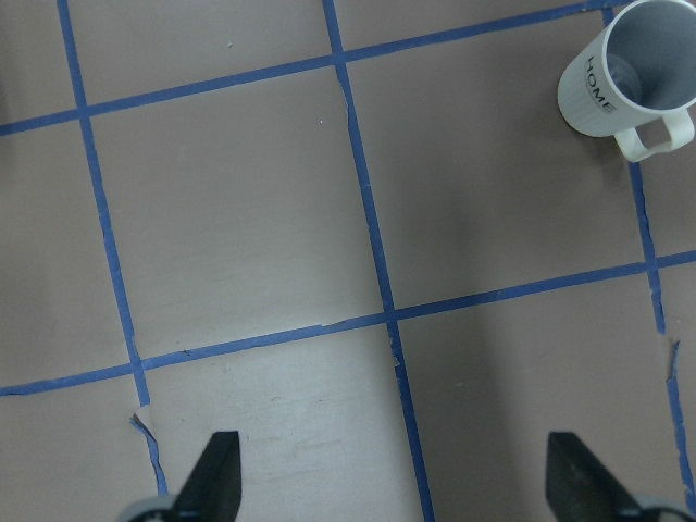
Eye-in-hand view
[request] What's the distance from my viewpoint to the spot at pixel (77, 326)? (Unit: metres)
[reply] 0.469 metres
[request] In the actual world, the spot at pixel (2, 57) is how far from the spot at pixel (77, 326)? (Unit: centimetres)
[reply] 25.9 centimetres
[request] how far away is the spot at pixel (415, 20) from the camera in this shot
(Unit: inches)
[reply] 17.8 inches
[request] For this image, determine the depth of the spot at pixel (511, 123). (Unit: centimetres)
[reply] 45.3 centimetres
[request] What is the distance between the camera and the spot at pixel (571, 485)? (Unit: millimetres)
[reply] 129 millimetres
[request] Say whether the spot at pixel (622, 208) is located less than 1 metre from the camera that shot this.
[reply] Yep
